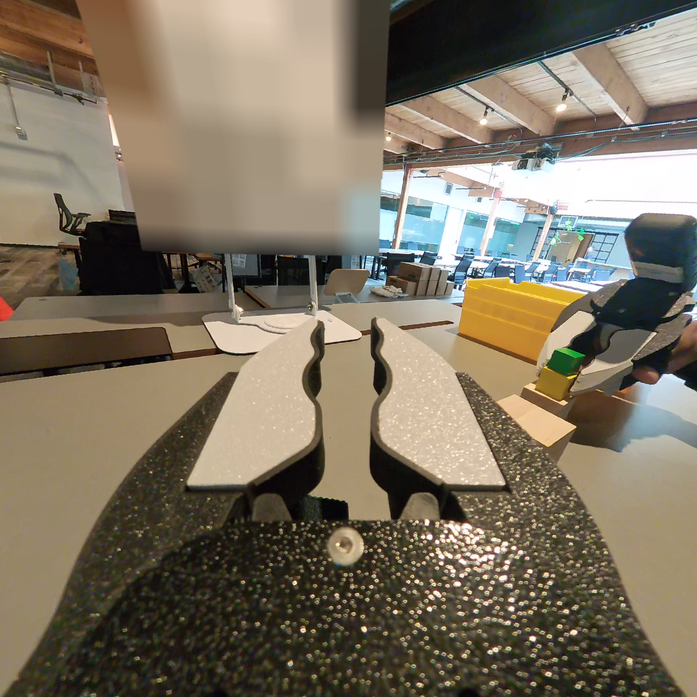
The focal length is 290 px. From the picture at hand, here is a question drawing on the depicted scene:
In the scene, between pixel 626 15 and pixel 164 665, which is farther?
pixel 626 15

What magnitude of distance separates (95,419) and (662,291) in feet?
1.765

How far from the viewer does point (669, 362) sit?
0.282m

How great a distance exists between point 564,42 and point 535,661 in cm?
329.8

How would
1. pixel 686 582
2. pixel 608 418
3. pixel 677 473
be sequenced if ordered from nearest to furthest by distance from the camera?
pixel 686 582 → pixel 677 473 → pixel 608 418

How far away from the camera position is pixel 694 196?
14.748ft

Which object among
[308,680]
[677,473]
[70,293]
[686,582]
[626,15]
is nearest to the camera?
[308,680]

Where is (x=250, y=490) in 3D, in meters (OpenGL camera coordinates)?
(-0.021, -0.030, -0.062)

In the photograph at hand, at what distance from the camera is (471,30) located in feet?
7.579

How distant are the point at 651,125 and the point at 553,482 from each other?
6.568 m

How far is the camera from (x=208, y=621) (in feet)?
0.136

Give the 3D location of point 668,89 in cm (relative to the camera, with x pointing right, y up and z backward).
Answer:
(417.2, 338.2, -381.2)

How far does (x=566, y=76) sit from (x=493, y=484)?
587.2 centimetres

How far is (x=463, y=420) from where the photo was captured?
0.079 meters

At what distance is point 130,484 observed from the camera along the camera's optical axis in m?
0.062

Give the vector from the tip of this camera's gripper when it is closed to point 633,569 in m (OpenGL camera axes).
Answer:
(0.177, -0.147, -0.038)

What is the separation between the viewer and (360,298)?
2.380 metres

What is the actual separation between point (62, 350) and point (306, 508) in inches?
13.42

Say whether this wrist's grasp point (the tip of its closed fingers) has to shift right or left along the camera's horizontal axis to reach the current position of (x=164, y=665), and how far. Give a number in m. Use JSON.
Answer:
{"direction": "left", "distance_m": 0.024}

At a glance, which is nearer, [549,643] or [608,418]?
[549,643]

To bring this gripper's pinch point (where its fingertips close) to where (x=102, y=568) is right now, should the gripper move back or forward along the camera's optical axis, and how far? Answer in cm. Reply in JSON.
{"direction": "back", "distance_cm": 9.4}

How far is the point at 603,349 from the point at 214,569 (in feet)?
1.358

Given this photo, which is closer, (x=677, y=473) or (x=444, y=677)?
(x=444, y=677)

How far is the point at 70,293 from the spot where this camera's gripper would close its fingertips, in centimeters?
401.7

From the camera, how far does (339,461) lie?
0.232 metres

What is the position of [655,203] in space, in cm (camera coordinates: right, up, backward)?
(512.2, 241.7, -488.6)

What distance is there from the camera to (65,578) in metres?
0.141
